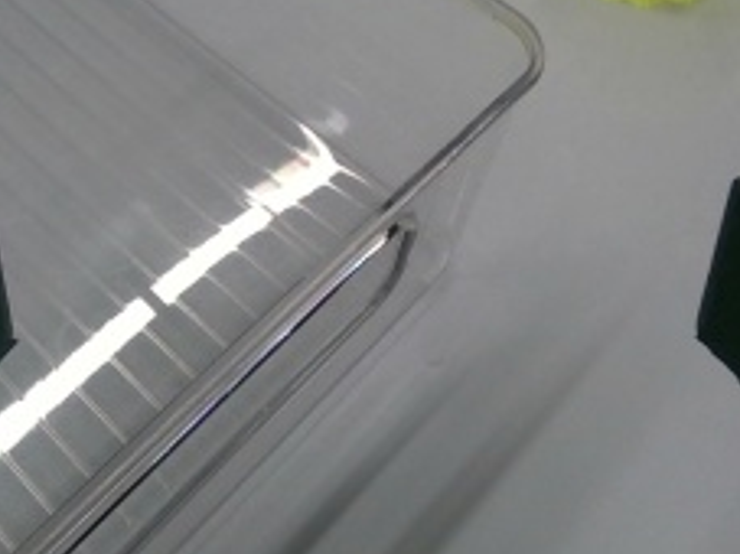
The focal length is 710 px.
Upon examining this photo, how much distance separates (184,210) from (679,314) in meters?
0.131

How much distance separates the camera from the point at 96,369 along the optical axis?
0.166 metres

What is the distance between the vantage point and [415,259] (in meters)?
0.186

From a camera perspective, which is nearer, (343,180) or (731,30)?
(343,180)

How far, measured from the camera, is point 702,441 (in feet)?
0.567

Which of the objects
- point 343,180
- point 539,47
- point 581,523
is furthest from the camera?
point 539,47

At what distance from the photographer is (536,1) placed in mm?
228

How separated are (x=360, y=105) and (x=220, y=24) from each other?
0.173 ft

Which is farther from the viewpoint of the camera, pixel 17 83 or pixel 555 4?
pixel 555 4

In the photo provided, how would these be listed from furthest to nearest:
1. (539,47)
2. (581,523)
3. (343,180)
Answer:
(539,47) → (343,180) → (581,523)

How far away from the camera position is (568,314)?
7.22 inches

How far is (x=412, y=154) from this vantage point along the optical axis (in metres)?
0.199

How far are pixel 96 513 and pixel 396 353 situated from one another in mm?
77

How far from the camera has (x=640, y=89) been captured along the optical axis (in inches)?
8.53

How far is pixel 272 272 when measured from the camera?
18.0cm

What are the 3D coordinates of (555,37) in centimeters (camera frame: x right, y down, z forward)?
(5.8, -7.5, 22.3)

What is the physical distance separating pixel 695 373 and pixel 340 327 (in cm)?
8.8

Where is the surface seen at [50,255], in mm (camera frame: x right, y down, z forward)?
(-82, -5, 177)

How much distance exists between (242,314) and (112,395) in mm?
36

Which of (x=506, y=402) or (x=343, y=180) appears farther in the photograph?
(x=343, y=180)

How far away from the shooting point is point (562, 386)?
0.575 ft

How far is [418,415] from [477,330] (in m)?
0.027

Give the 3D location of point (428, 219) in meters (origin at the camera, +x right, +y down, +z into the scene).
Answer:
(0.015, -0.015, 0.190)
